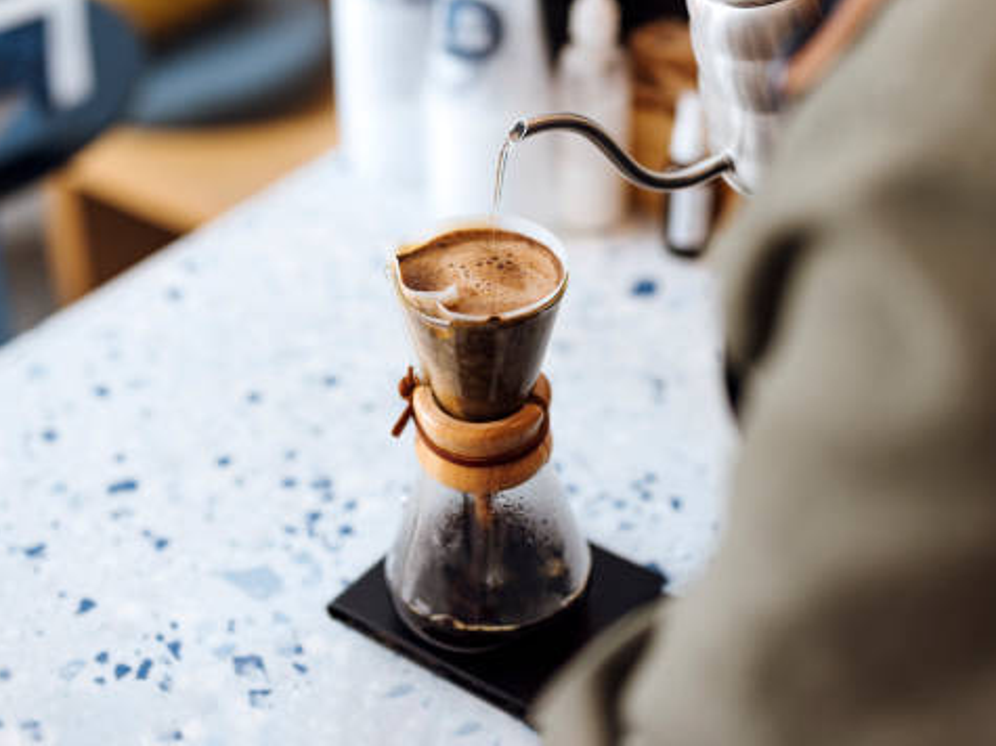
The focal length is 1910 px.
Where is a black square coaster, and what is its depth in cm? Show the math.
Pixel: (512, 659)
Opposite edges: (340, 621), (663, 587)
Apparent span = √((663 − 340)² + (621 − 587)²) = 325 px
True span ≈ 17.3 cm
Depth = focal length × true span / apparent span = 1910 × 17.3 / 325 = 101.7 cm
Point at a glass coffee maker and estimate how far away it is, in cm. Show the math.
Pixel: (481, 443)
Opposite edges: (481, 221), (485, 648)
Apparent span = √((485 − 481)² + (648 − 221)²) = 427 px
True span ≈ 22.2 cm
Depth = focal length × true span / apparent span = 1910 × 22.2 / 427 = 99.3 cm
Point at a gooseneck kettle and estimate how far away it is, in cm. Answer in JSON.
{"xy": [749, 15], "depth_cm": 88.8}
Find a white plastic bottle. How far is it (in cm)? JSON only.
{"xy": [594, 91], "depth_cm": 134.2}
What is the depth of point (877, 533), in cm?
66.9
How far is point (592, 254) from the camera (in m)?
1.375
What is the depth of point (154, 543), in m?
1.079
